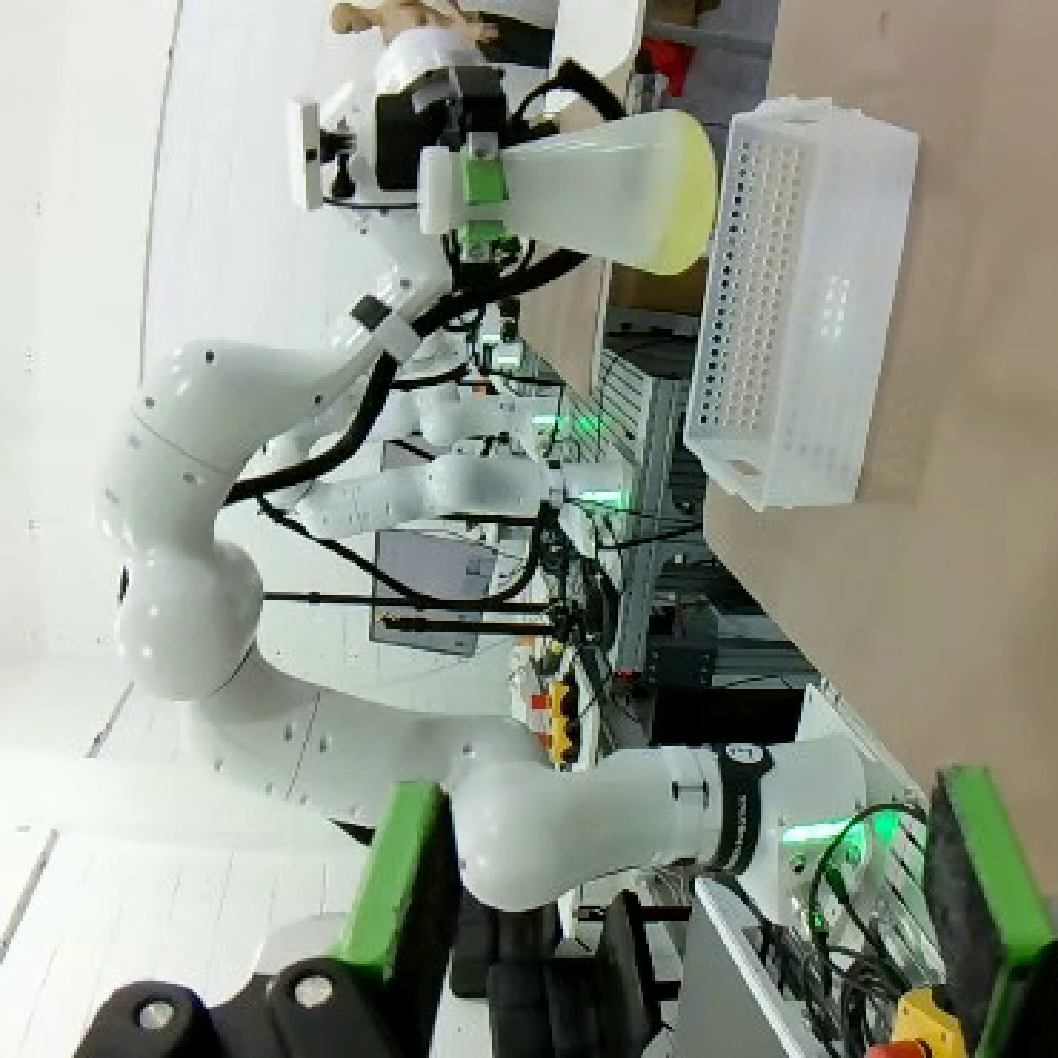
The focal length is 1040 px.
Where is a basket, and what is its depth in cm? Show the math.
Position in the image: (799, 304)
Endpoints: (771, 506), (830, 101)
Span in pixels = √((830 − 771)² + (506 − 101)²) = 409 px
Actual span ≈ 27.6 cm
Depth = focal length × actual span / span in pixels = 1040 × 27.6 / 409 = 70.2 cm
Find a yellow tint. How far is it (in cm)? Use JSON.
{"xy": [681, 193], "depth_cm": 60.7}
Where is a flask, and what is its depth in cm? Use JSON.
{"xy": [599, 193], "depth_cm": 60.3}
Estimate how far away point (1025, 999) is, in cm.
9.1
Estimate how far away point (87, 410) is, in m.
3.66
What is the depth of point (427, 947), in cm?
12.0
